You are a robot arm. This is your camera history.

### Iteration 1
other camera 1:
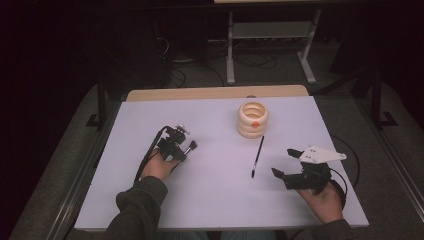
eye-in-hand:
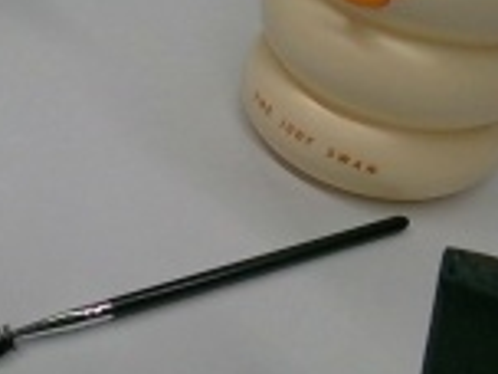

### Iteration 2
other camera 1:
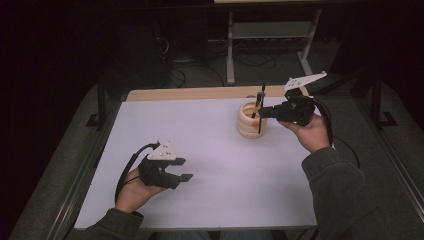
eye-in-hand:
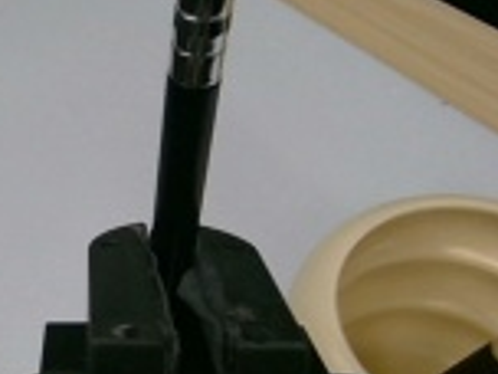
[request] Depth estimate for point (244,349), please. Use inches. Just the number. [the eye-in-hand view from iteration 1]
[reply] 8.4
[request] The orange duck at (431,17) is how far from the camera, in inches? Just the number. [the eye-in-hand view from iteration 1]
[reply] 8.7
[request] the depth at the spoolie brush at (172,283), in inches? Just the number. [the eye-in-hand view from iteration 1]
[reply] 8.7
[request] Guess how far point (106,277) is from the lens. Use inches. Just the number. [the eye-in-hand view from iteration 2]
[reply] 3.6
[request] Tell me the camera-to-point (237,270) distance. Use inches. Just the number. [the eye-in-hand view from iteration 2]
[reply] 3.7
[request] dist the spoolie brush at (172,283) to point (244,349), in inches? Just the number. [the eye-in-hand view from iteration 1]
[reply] 1.2
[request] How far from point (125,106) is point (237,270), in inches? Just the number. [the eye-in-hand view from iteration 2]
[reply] 13.4
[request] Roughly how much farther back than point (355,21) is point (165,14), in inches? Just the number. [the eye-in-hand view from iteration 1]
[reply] 4.5
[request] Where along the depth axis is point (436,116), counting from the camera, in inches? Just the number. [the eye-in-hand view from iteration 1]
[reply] 9.6
